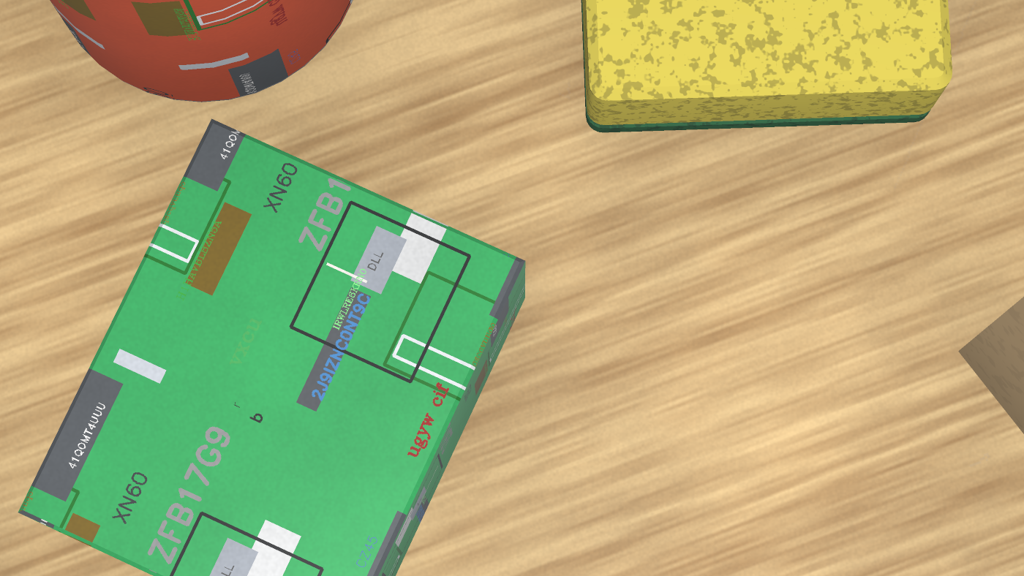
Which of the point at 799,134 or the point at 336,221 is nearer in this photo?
the point at 336,221

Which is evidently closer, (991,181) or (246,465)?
(246,465)

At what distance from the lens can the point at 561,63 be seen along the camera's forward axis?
1.771ft

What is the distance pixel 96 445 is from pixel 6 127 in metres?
0.090

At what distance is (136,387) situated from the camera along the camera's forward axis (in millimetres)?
482

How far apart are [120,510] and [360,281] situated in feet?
0.203

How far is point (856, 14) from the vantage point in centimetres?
50.9

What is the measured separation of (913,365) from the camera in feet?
1.736

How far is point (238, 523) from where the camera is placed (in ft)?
1.569

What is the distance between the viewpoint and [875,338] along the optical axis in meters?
0.530

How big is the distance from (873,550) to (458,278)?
0.107 meters

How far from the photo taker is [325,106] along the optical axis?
539 mm

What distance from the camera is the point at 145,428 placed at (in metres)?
0.481

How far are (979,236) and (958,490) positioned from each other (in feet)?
0.174

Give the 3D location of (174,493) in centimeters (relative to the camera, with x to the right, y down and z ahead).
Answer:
(-6.3, 3.8, 47.9)

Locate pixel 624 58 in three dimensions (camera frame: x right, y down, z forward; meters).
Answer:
(0.022, -0.045, 0.508)

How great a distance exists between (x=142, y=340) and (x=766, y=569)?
0.445 ft

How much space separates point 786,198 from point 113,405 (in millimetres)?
148

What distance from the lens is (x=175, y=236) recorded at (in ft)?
1.598

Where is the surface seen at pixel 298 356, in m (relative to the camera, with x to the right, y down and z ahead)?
(-0.040, 0.013, 0.483)
